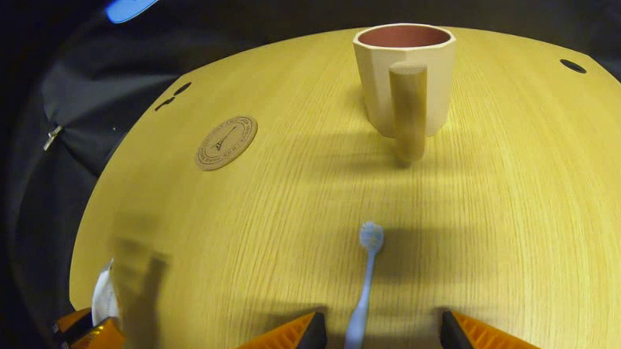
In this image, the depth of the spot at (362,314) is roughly 13 centimetres.
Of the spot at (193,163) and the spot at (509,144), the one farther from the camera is the spot at (193,163).
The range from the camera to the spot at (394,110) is 15 centimetres.
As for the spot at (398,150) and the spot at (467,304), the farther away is the spot at (398,150).
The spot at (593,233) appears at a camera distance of 10 centimetres.
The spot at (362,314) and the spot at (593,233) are 20 centimetres apart.
